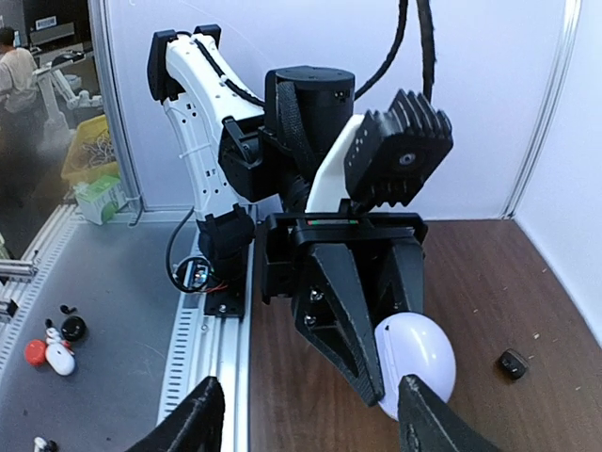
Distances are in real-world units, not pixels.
1. Give an estimate of the distance between the point at column 489, row 86 and the point at column 542, row 26. A rough figure will do. Tell me briefly.
Looks like 219 millimeters.
2. Of the two, the point at column 160, row 64 and the point at column 489, row 86, which is closest to the camera? Tell me briefly.
It's the point at column 160, row 64.
3. Report the depth value at the point at column 542, row 26. A rough figure will do. Tell me briefly.
498 millimeters, roughly.
